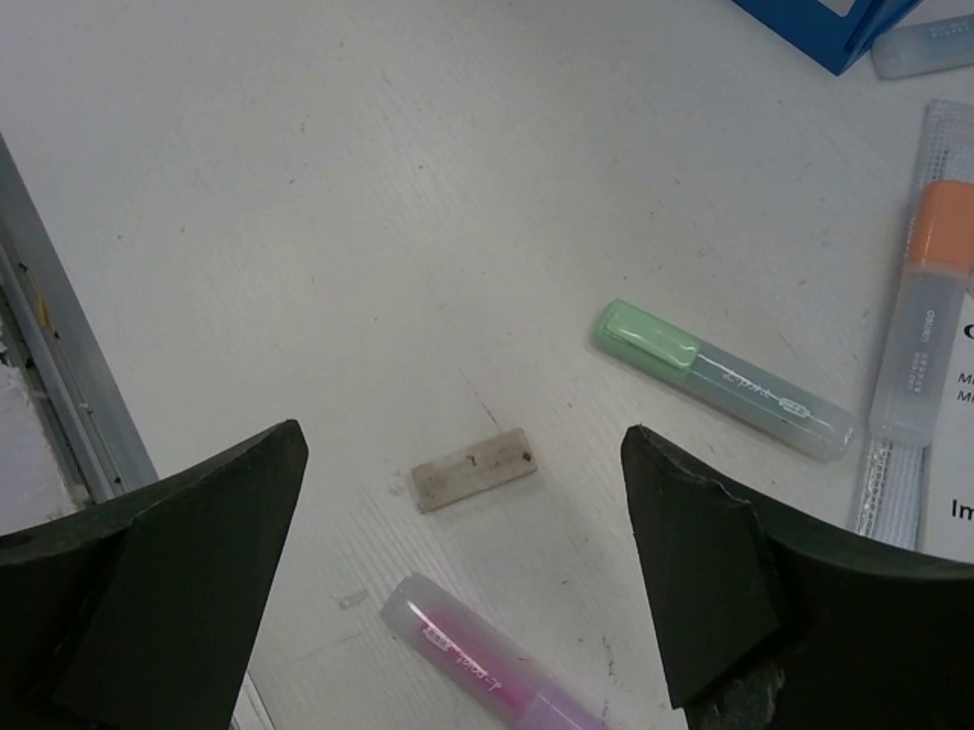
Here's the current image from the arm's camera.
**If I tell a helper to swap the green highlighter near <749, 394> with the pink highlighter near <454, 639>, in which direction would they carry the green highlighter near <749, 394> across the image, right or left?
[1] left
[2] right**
[1]

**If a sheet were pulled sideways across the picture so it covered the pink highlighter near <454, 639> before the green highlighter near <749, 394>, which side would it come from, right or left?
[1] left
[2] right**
[1]

